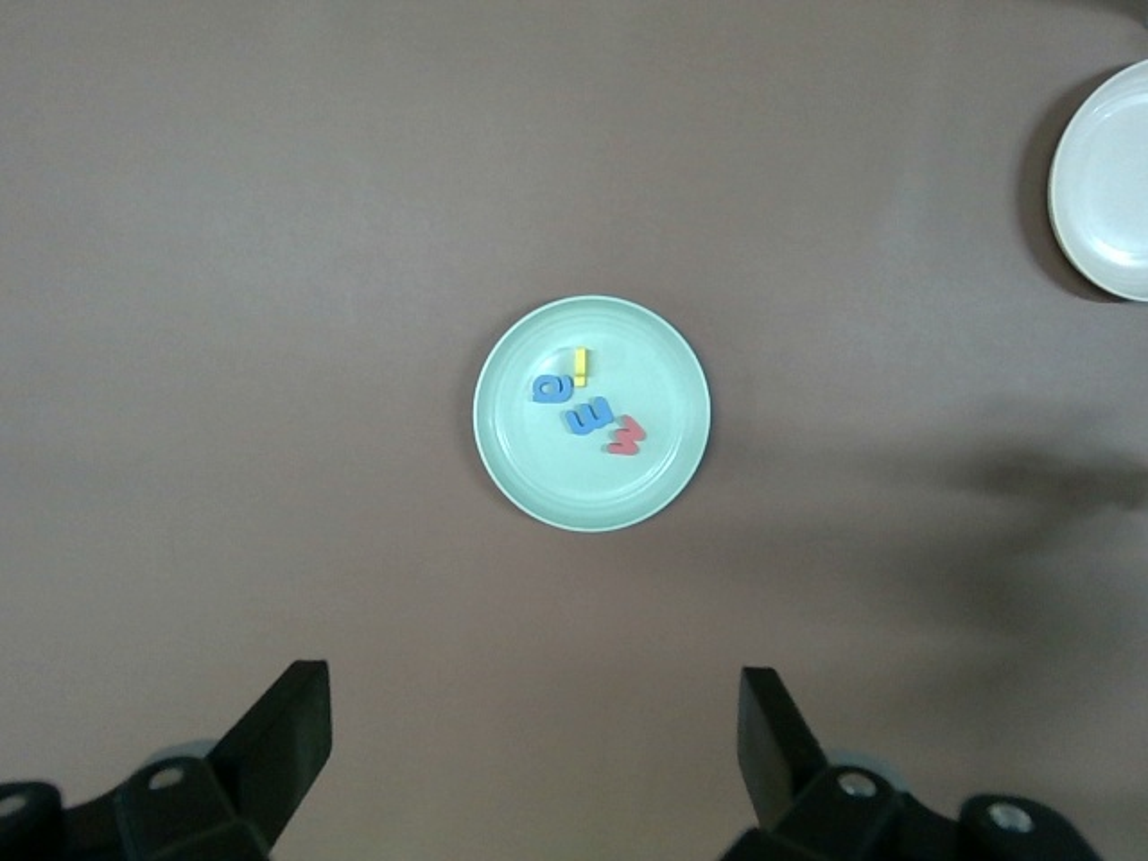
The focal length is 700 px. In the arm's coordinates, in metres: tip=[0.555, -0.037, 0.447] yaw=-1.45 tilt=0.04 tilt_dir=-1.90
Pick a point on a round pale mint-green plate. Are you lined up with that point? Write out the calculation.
Round pale mint-green plate: pixel (556, 474)
Going straight down, the gripper lands at: (549, 455)
Offset right in the picture ~ 0.005 m
Offset up in the picture ~ -0.017 m
Picture right, in the arm's axes = (cos(yaw), sin(yaw)) = (cos(-1.45), sin(-1.45)) = (0.121, -0.993)
Picture up, in the arm's axes = (-sin(yaw), cos(yaw)) = (0.993, 0.121)
Move = offset right * picture right + offset up * picture up = 0.005 * (0.121, -0.993) + (-0.017) * (0.993, 0.121) = (-0.016, -0.007) m
Goal = tip + move = (0.555, -0.037) + (-0.016, -0.007) = (0.539, -0.044) m
Length of the move = sqrt((-0.016)**2 + (-0.007)**2) = 0.017 m
Lined up (within 0.02 m)? 0.017 < 0.02, so yes
